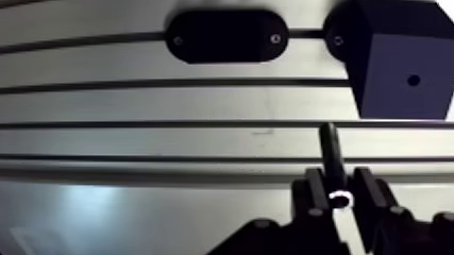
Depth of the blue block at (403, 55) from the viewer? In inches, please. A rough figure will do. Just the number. 11
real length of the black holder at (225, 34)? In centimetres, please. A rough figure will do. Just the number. 11
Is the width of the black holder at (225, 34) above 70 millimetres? no
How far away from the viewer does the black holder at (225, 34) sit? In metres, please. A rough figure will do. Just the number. 0.32
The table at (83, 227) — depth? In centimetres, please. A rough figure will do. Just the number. 52
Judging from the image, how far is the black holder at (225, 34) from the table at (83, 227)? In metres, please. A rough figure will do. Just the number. 0.36
